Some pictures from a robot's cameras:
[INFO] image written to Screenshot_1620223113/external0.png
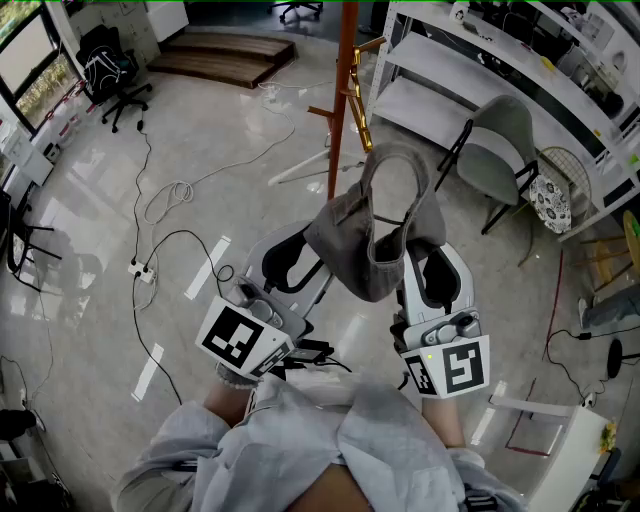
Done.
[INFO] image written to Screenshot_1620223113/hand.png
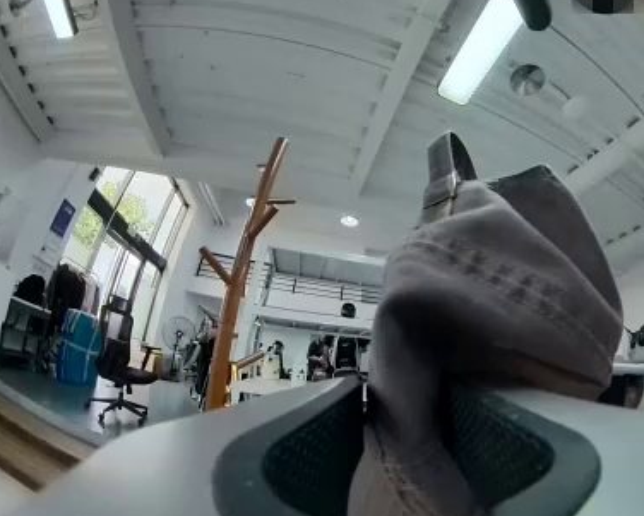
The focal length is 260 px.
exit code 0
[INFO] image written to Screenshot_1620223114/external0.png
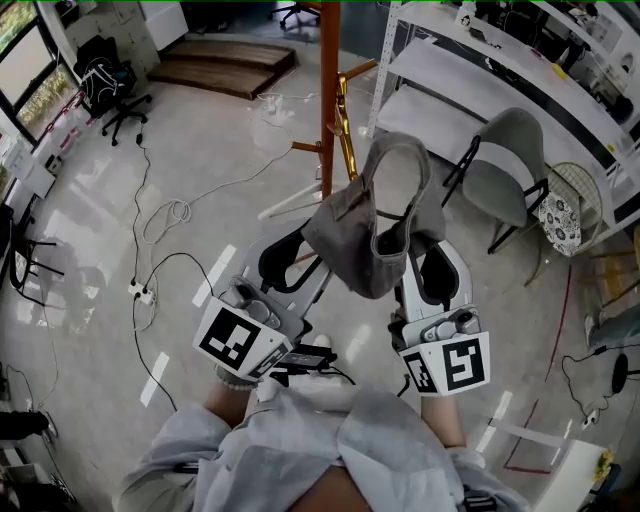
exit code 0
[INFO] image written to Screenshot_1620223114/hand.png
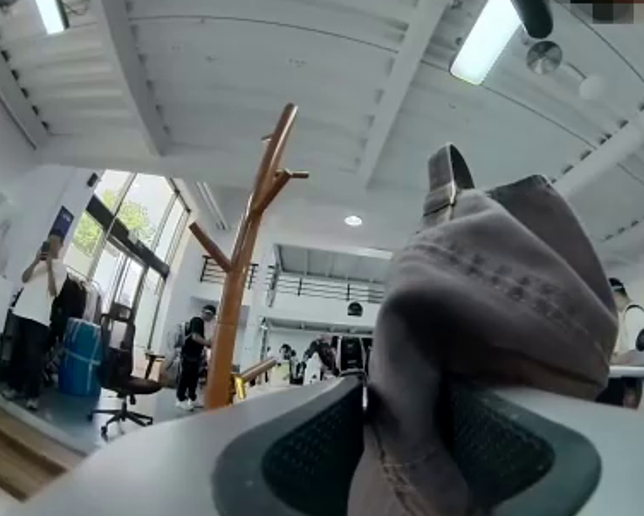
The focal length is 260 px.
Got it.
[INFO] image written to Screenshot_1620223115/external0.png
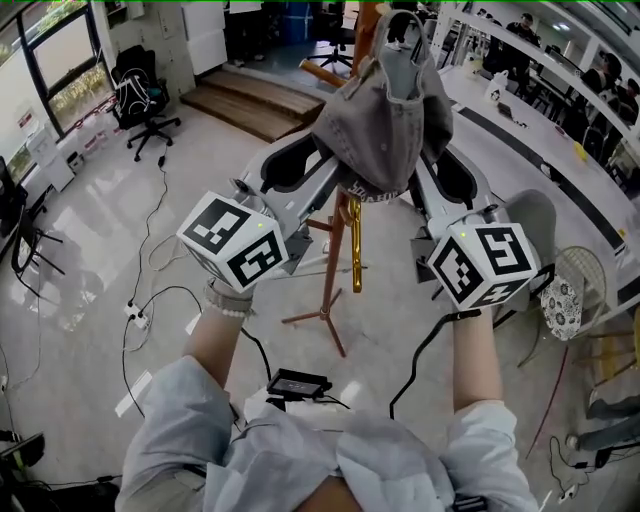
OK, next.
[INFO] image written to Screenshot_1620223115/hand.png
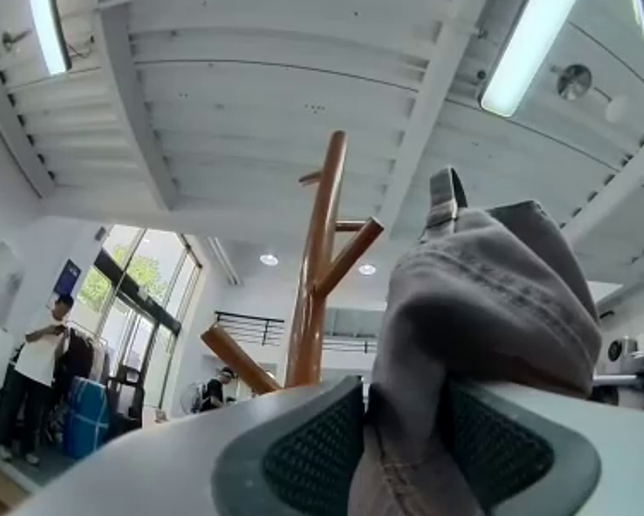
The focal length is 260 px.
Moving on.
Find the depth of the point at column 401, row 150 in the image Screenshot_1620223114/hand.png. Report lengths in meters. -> ~2.05 metres.
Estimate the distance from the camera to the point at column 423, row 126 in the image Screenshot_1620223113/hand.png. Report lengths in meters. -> ~1.77 metres.
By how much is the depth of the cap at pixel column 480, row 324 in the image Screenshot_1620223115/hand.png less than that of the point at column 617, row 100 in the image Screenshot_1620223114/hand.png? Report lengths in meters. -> 0.84 metres.
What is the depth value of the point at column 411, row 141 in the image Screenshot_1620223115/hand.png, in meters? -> ~1.46 metres.
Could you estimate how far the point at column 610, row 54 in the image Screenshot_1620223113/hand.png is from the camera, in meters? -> ~0.68 metres.
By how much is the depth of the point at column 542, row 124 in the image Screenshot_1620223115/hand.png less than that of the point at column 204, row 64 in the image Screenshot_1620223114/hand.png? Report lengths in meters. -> 0.42 metres.
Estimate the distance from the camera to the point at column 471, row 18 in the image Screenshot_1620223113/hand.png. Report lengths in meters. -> ~0.91 metres.
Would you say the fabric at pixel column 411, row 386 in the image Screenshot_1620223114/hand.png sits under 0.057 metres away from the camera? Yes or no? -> No.
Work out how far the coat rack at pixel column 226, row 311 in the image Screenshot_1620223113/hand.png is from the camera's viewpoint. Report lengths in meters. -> ~0.52 metres.
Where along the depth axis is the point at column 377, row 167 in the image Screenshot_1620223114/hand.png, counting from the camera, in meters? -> ~2.31 metres.
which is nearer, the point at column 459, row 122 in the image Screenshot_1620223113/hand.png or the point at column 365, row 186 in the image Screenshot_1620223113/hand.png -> The point at column 459, row 122 in the image Screenshot_1620223113/hand.png.
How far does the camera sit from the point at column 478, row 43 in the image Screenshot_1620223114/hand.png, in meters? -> ~0.84 metres.
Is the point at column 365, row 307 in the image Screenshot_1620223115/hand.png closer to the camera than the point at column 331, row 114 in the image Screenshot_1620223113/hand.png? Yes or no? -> Yes.
